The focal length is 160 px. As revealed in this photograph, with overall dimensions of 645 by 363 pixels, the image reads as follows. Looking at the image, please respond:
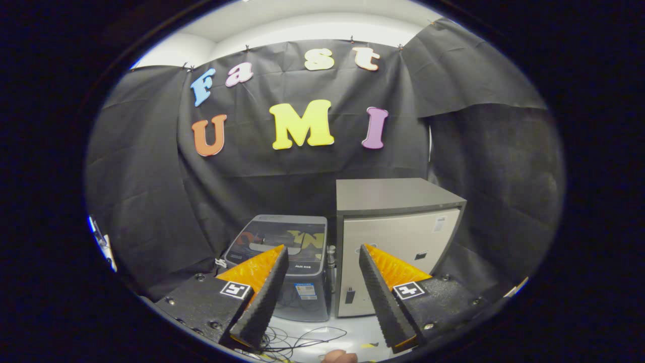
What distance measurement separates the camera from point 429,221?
1.184 ft

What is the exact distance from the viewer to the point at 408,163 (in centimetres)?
90.1

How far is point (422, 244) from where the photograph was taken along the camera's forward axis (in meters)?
0.387

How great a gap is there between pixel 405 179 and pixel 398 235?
0.296 m

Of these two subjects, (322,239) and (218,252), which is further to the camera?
(218,252)

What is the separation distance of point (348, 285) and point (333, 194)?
0.656 meters

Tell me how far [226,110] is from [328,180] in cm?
87.7

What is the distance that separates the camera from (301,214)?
107.4 cm

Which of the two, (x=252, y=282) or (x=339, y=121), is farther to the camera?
(x=339, y=121)

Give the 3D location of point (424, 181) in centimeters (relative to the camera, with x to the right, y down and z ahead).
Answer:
(37.6, -0.8, 55.0)

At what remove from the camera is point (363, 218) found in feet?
1.216

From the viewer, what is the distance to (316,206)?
1054 millimetres

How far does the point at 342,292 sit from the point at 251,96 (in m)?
1.270

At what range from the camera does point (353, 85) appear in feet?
2.588

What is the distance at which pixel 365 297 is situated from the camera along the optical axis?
0.491m

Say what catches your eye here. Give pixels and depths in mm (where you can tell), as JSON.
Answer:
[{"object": "dark see-through lid", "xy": [282, 236]}, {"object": "boxy cabinet", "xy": [398, 236], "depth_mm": 379}, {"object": "small grey top-loading washing machine", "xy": [306, 281], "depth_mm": 437}]

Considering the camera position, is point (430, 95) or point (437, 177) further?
point (437, 177)

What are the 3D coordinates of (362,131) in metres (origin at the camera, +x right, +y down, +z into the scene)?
(0.206, -0.348, 0.884)
